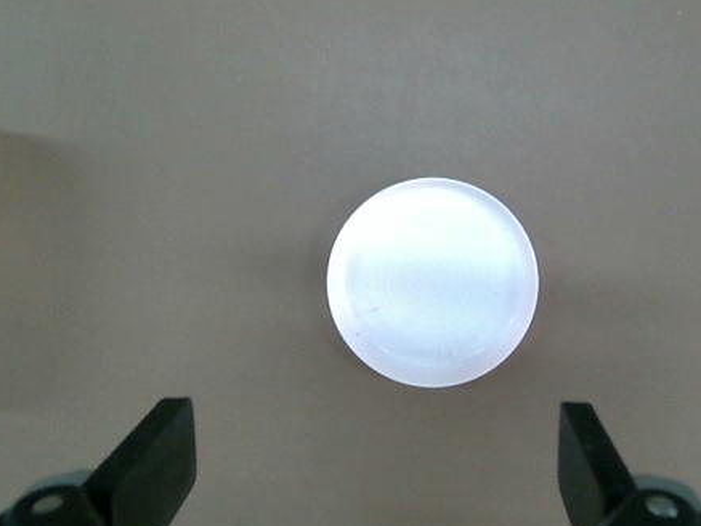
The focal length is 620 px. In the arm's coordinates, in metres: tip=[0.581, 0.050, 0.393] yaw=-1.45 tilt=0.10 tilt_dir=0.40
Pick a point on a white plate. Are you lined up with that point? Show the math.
White plate: pixel (432, 268)
Where the gripper would land: (421, 252)
Offset right in the image ≈ 0.009 m
Offset up in the image ≈ -0.014 m
Image right, in the arm's axes = (cos(yaw), sin(yaw)) = (cos(-1.45), sin(-1.45)) = (0.121, -0.993)
Image up, in the arm's axes = (-sin(yaw), cos(yaw)) = (0.993, 0.121)
Move = offset right · image right + offset up · image up = 0.009 · (0.121, -0.993) + (-0.014) · (0.993, 0.121) = (-0.013, -0.011) m
Goal = tip + move = (0.581, 0.050) + (-0.013, -0.011) = (0.568, 0.039) m
Length of the move = √((-0.013)² + (-0.011)²) = 0.017 m
Lined up (within 0.02 m)? 0.017 < 0.02, so yes
